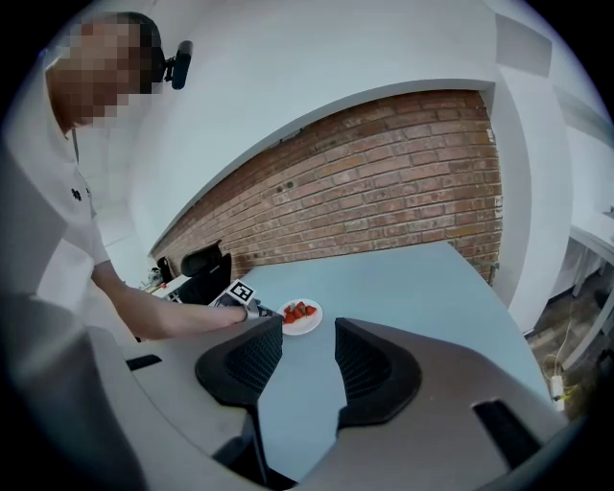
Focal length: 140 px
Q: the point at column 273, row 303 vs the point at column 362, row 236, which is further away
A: the point at column 362, row 236
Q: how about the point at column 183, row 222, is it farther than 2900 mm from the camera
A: no
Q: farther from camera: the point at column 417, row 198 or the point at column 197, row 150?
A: the point at column 197, row 150
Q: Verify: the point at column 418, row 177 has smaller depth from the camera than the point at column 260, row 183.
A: yes
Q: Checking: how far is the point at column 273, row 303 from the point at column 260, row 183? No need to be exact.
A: about 641 mm
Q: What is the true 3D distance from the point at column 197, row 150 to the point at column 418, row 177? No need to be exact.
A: about 1233 mm
